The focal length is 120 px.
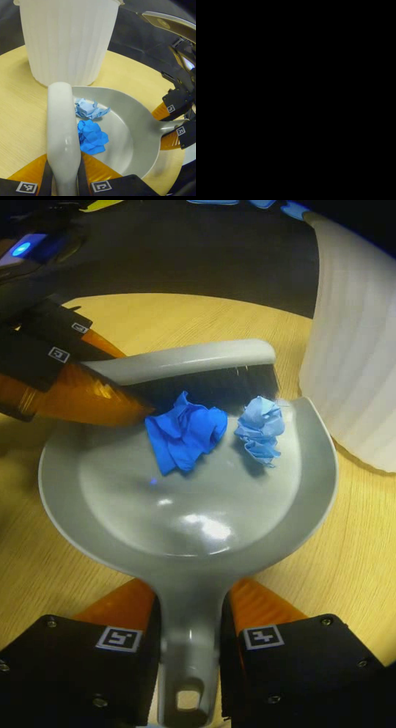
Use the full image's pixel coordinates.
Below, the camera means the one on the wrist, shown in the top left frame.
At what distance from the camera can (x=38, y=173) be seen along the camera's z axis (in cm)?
6.9

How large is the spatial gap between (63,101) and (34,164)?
0.297ft

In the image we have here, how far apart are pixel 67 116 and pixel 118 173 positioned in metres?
0.09

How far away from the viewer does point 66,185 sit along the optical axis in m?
0.08

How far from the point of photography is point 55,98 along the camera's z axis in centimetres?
13.1

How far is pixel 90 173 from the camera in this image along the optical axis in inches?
3.26

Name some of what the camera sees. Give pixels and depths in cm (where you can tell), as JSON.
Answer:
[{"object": "white ribbed garbage bin", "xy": [68, 34]}, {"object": "dustpan", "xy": [133, 129]}, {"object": "small broom", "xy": [60, 121], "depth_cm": 11.3}]

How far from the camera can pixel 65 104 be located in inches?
5.11

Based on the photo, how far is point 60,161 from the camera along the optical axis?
8.9cm

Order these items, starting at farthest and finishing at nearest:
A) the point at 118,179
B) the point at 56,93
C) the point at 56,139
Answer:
the point at 56,93 → the point at 56,139 → the point at 118,179

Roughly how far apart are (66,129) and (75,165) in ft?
0.14

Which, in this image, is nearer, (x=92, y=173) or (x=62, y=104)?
(x=92, y=173)

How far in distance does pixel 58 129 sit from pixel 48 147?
24 mm

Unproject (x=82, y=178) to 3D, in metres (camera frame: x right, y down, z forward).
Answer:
(-0.007, 0.079, 0.075)

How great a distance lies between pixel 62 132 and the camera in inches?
4.17

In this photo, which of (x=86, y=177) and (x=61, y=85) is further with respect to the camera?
(x=61, y=85)

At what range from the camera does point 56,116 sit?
0.381 feet

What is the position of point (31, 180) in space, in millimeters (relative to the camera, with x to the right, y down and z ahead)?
(-47, 78, 56)
